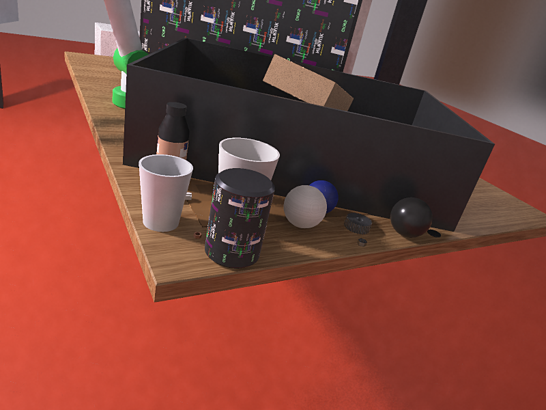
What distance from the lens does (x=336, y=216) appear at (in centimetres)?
72.3

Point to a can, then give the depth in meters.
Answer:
(238, 217), 0.500 meters

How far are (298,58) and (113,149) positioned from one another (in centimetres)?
56.6

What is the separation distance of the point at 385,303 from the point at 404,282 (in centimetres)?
19.2

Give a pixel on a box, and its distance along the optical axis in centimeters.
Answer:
(306, 85), 76.3 centimeters

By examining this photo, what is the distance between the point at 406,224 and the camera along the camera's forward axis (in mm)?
677

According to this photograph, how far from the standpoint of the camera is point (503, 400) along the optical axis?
1269 millimetres

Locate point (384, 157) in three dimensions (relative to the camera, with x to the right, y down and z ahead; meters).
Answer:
(0.186, -0.079, 0.708)

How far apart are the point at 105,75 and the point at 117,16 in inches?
13.93

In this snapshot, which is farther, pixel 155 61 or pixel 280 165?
pixel 155 61

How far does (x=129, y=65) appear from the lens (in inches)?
25.85

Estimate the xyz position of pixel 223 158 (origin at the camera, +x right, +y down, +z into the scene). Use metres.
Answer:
(-0.067, -0.064, 0.578)

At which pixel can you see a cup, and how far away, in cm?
[163, 190], 54.0 cm

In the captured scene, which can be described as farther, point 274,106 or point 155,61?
point 155,61

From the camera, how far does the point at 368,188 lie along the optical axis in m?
0.73

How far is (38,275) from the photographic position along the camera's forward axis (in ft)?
4.38

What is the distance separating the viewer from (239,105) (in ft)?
2.23

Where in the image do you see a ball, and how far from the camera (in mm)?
(305,206), 622 mm

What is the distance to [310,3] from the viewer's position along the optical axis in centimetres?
105.2

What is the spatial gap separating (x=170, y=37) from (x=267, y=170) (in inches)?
30.39

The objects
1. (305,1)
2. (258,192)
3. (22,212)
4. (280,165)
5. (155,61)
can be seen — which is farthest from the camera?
(22,212)
